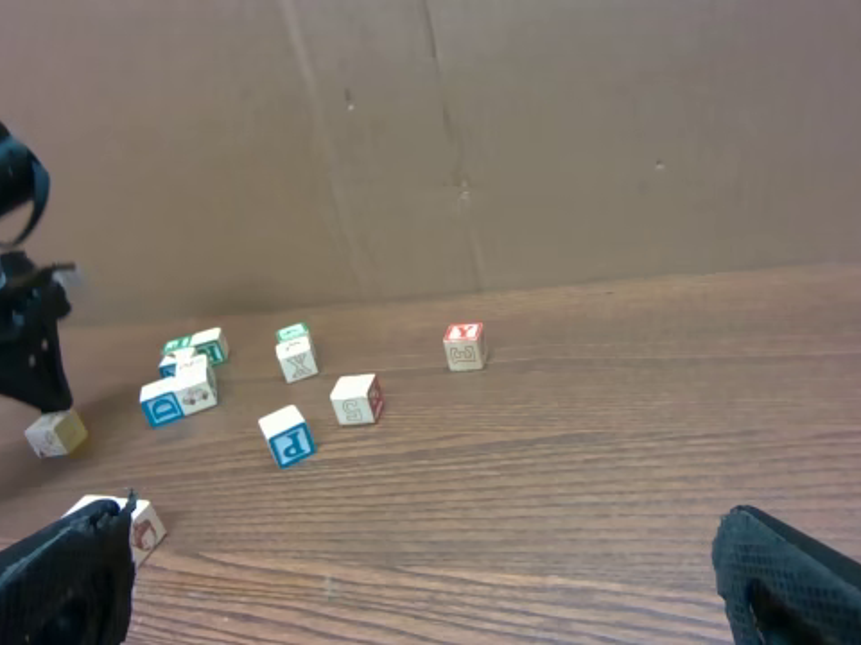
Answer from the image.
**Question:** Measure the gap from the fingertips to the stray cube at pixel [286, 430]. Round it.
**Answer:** 35 centimeters

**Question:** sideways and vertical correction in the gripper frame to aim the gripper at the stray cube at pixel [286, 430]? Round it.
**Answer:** left: 11 centimeters and down: 18 centimeters

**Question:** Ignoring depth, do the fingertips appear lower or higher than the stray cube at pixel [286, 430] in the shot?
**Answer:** lower

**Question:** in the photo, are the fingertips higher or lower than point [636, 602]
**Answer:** higher

